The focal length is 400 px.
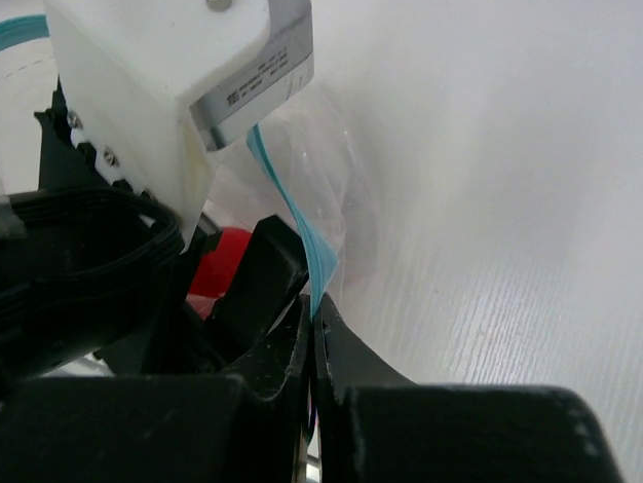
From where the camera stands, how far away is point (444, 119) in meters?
0.27

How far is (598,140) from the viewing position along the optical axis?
247 millimetres

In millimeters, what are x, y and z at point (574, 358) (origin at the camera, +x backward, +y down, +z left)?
(-239, 70, -153)

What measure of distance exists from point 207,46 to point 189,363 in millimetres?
111

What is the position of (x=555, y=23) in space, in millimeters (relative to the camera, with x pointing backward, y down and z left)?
(-259, -142, -152)

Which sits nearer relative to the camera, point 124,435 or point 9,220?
point 124,435

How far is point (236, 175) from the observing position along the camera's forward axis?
11.51 inches

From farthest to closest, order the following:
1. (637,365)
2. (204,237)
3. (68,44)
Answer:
1. (637,365)
2. (204,237)
3. (68,44)

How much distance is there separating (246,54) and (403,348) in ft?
0.71

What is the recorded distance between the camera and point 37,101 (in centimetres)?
33.7

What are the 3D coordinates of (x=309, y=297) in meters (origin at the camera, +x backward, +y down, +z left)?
(-0.132, 0.018, 0.004)

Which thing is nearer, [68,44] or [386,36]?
[68,44]

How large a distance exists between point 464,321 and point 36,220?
9.03 inches

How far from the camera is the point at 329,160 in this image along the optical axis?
276 millimetres

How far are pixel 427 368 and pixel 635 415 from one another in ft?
0.39

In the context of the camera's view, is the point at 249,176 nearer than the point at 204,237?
No

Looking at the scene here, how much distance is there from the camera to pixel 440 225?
0.859ft

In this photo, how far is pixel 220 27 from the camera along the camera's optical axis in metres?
0.09

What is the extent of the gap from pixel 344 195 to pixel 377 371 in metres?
0.20

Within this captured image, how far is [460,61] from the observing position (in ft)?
0.88

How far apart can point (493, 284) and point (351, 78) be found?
169 millimetres

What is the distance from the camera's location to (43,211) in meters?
0.11

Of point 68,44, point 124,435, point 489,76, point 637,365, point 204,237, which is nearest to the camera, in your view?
point 124,435
